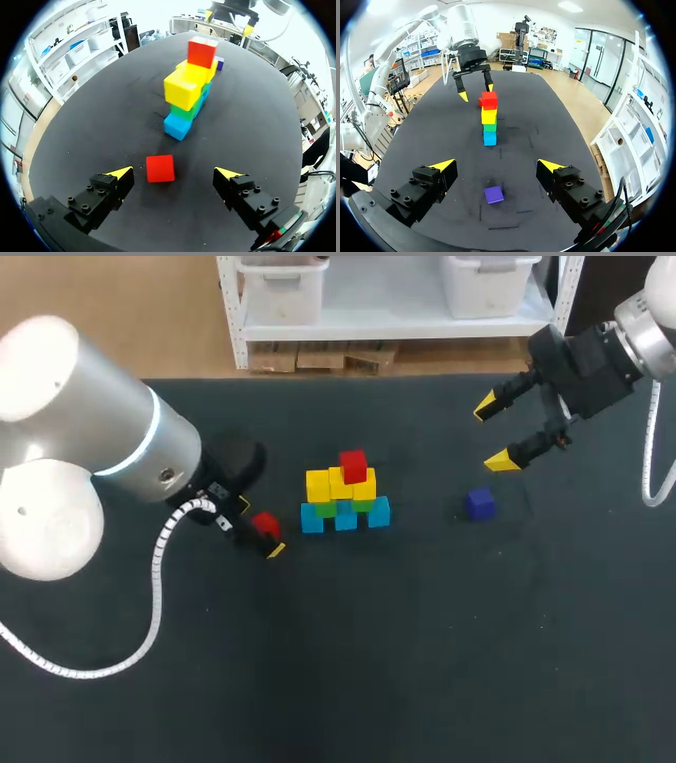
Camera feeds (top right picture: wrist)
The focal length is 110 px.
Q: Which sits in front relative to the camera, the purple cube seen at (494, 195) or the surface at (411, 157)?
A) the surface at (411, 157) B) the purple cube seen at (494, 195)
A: B
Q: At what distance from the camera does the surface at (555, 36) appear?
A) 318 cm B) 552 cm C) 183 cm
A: A
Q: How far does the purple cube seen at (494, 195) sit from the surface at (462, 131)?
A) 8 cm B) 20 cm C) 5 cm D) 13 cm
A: B
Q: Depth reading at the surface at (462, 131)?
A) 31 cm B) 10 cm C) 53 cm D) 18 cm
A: A
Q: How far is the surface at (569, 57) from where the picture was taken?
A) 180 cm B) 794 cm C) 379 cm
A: C
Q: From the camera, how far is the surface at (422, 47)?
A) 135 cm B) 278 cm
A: B
